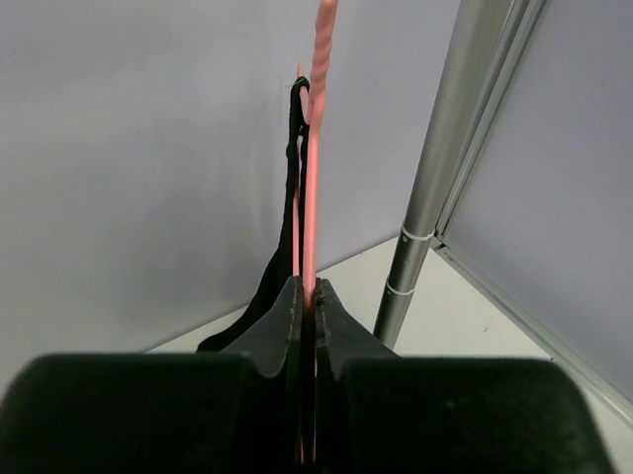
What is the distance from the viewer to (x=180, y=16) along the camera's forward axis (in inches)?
11.12

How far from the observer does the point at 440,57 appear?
18.60 inches

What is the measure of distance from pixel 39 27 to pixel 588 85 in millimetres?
560

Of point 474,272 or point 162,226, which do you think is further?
point 474,272

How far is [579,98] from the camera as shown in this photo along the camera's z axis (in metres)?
0.482

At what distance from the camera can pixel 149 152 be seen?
339 mm

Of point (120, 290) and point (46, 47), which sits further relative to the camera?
point (120, 290)

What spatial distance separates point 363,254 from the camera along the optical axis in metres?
0.678

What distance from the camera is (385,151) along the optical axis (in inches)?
20.95

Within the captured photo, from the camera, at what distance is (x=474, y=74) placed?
176mm

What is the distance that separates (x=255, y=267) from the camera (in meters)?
0.535

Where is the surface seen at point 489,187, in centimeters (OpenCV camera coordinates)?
(28.6, -9.0, 64.2)

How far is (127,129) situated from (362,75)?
24.8 cm

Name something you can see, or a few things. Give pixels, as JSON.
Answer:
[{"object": "hanger", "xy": [315, 197]}]

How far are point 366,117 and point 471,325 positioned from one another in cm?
35.2

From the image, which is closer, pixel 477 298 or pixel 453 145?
pixel 453 145

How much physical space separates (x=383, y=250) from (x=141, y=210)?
16.89 inches

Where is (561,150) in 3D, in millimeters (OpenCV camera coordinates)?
(333, -124, 523)
